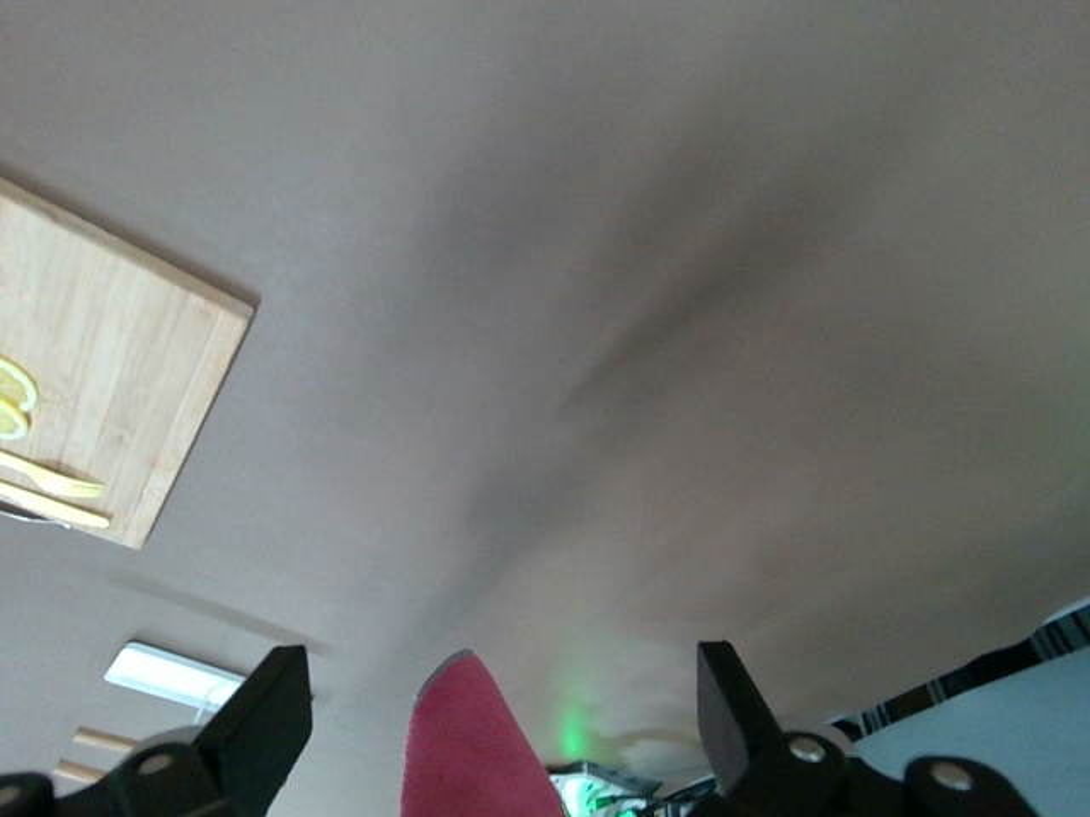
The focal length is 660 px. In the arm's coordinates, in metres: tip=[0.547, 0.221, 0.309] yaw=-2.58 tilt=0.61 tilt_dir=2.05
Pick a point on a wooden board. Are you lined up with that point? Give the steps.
Wooden board: at (126, 341)
Where the gripper would land if it went straight down: (554, 173)
Offset right in the picture: about -0.304 m
Offset up in the picture: about -0.116 m
Picture right, in the arm's axes = (cos(yaw), sin(yaw)) = (cos(-2.58), sin(-2.58)) = (-0.846, -0.533)
Picture up, in the arm's axes = (-sin(yaw), cos(yaw)) = (0.533, -0.846)
Move = offset right * picture right + offset up * picture up = -0.304 * (-0.846, -0.533) + (-0.116) * (0.533, -0.846) = (0.195, 0.260) m
Target = tip + move = (0.547, 0.221) + (0.195, 0.260) = (0.742, 0.481) m
Distance to move = sqrt(0.195^2 + 0.260^2) = 0.325 m
Lined up (within 0.02 m)? 0.325 >= 0.02, so no
